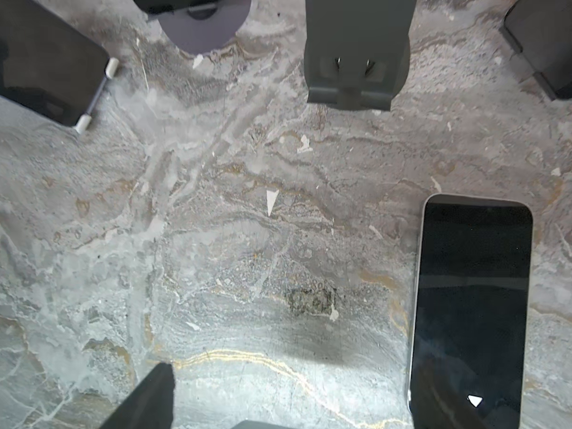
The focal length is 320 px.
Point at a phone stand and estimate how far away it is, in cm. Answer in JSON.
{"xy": [361, 0], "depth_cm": 15.6}
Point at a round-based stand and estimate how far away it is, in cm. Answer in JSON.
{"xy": [200, 31], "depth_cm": 27.6}
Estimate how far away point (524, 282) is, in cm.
21.1
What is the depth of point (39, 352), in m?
0.270
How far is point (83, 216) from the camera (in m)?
0.277
